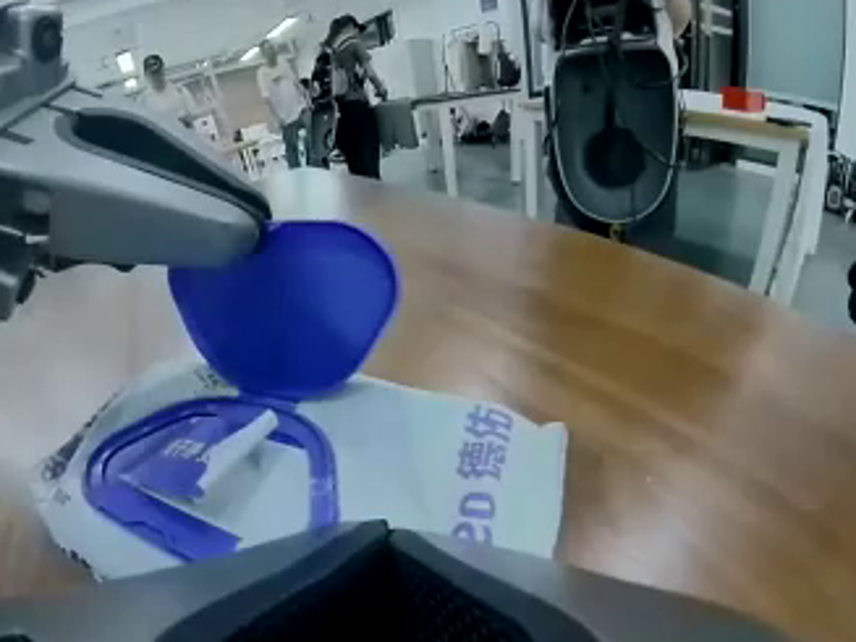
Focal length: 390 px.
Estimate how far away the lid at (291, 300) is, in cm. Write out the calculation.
Actual span ≈ 7.0 cm
Edges: (263, 236), (332, 390)
Span in the image = √((332 − 263)² + (390 − 236)²) = 169 px
Depth = focal length × actual span ÷ span in the image = 390 × 7.0 ÷ 169 = 16.2 cm
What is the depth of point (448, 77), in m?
4.130
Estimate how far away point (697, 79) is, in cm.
258.2
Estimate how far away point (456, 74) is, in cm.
390.4
